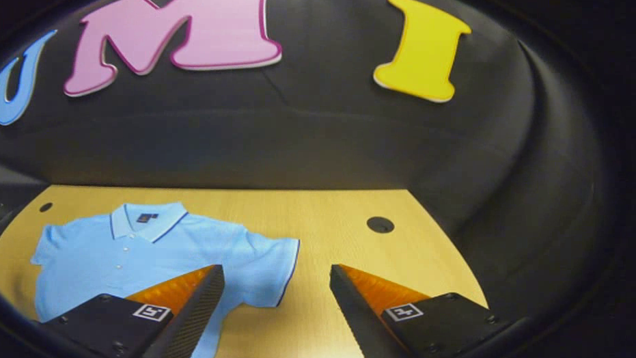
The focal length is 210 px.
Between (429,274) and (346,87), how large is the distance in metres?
0.387

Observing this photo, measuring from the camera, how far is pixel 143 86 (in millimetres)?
213

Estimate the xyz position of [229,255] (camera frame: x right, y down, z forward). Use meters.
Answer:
(-0.132, 0.133, 0.277)

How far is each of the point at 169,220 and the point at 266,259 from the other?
0.728 ft

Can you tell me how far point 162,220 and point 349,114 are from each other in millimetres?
426

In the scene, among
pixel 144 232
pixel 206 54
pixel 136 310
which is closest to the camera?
pixel 136 310

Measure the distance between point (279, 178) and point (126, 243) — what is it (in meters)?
0.359

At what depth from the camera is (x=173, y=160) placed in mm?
355

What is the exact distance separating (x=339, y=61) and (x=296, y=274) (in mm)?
373

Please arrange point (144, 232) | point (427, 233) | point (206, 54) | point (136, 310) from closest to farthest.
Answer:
point (136, 310)
point (206, 54)
point (144, 232)
point (427, 233)

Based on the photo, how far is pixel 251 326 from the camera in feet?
0.587

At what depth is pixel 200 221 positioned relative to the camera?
0.329m

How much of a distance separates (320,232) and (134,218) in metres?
0.392

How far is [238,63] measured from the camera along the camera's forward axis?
243 mm

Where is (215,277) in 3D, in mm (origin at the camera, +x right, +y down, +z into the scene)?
(-66, 75, 111)

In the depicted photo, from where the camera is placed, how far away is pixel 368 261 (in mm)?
311

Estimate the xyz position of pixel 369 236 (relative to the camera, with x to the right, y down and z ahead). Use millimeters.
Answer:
(102, 118, 368)

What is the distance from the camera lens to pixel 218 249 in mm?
284

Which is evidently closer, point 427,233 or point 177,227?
point 177,227

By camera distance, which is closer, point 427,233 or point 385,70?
point 385,70

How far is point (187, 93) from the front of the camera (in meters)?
0.258

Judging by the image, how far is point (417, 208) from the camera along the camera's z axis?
0.474 metres
